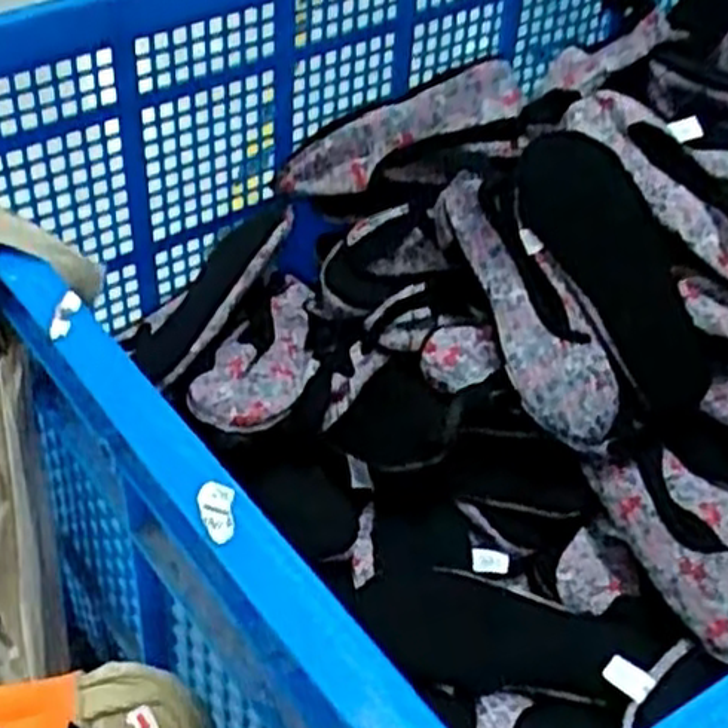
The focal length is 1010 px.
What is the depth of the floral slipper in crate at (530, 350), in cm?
83.6
